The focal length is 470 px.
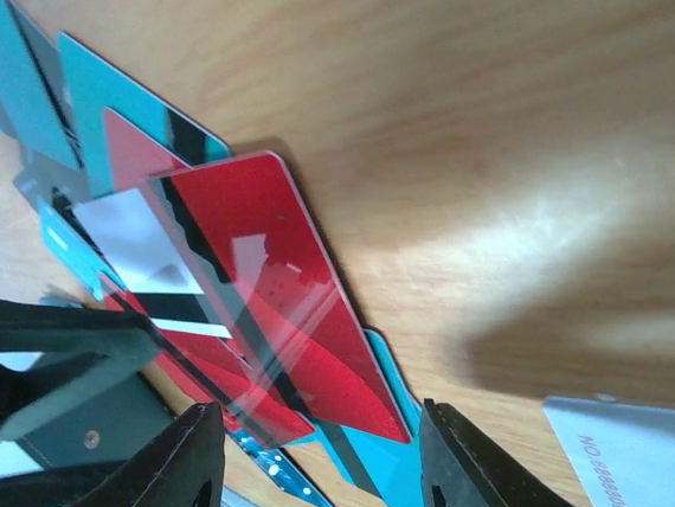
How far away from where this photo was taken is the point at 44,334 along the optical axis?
119 millimetres

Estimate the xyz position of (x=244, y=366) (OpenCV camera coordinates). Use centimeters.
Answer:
(-3.3, 4.1, 16.5)

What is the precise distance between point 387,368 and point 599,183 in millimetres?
67

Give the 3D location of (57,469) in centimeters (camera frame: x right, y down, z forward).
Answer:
(-5.9, 4.6, 9.5)

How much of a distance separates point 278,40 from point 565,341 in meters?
0.067

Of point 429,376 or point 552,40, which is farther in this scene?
point 429,376

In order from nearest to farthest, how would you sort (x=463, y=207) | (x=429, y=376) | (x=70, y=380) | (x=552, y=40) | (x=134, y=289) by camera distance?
(x=552, y=40) < (x=463, y=207) < (x=429, y=376) < (x=70, y=380) < (x=134, y=289)

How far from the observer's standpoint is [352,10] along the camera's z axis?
63mm

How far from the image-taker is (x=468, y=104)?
6.2 centimetres

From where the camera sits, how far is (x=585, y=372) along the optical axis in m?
0.078

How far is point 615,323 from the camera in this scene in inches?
2.74

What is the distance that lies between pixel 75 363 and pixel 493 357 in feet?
0.396

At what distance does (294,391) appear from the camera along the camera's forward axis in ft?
0.500

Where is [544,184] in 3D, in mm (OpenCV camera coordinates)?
(27, -9, 63)

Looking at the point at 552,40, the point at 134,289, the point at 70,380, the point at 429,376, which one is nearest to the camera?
the point at 552,40

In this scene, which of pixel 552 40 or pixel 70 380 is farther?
pixel 70 380

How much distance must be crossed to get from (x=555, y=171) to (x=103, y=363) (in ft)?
0.422

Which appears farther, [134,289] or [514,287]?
[134,289]

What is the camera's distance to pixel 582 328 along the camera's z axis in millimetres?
73

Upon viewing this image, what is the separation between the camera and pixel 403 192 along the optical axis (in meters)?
0.077

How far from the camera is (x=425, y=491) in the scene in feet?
0.321

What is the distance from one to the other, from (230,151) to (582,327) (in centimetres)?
7.2

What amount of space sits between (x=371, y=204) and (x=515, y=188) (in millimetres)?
26
